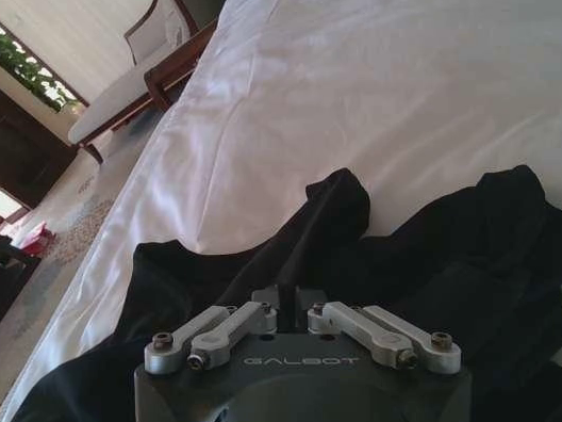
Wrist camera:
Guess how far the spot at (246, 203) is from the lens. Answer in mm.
437

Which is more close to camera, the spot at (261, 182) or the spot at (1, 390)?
spot at (261, 182)

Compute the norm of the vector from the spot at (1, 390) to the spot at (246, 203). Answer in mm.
2201

